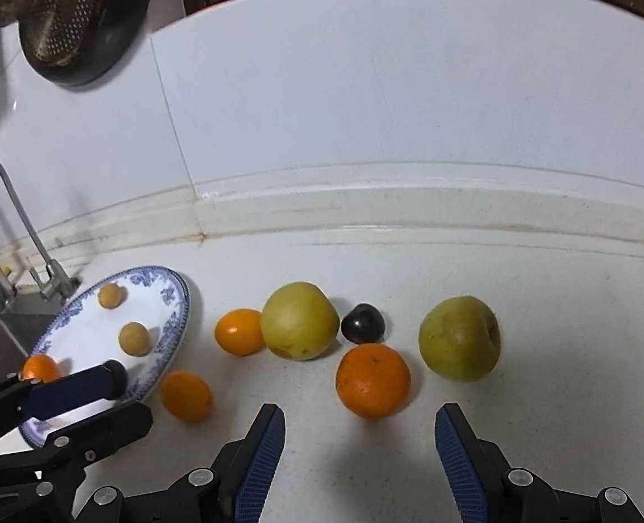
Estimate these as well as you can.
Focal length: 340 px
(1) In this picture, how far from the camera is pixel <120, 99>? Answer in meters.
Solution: Approximately 0.312 m.
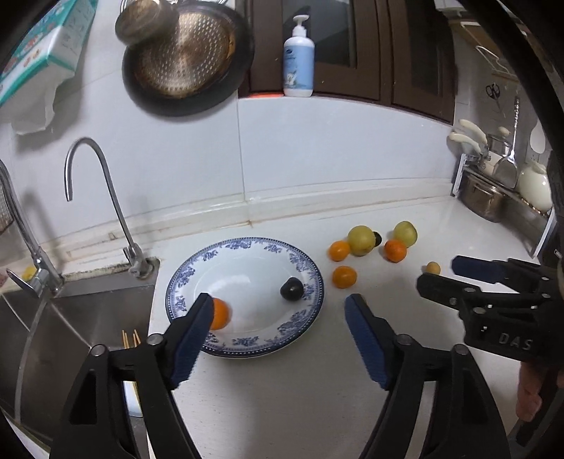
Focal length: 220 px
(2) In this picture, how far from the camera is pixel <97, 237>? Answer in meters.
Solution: Approximately 0.353 m.
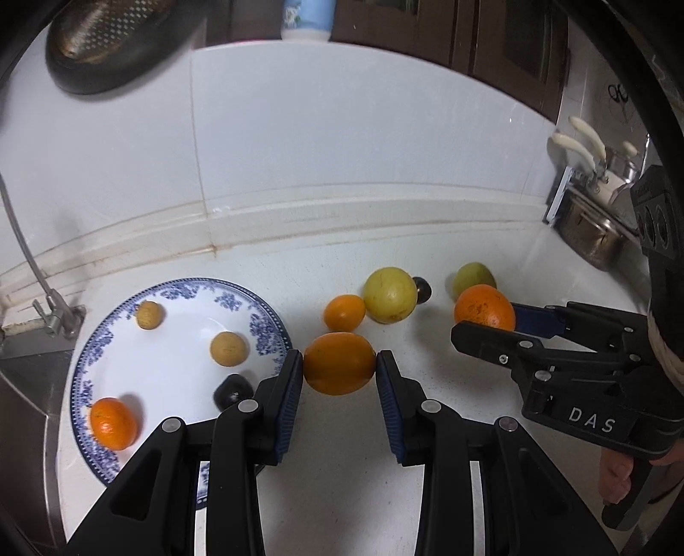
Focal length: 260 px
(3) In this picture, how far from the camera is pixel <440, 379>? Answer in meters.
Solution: Approximately 0.198 m.
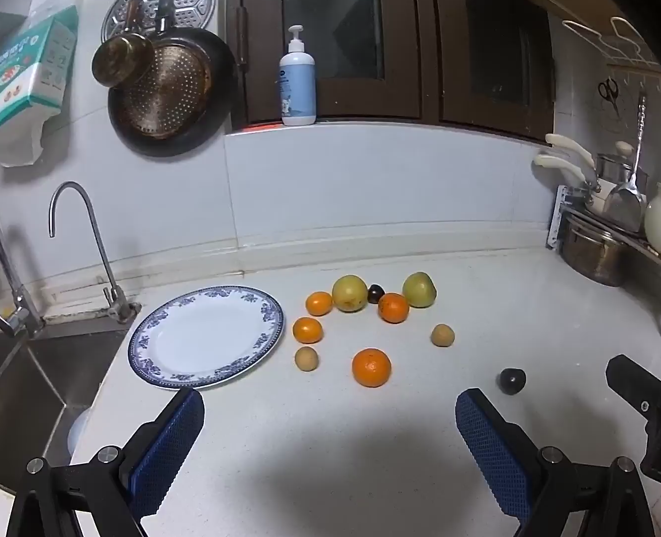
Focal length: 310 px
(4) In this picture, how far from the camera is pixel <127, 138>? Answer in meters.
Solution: Approximately 0.390 m.
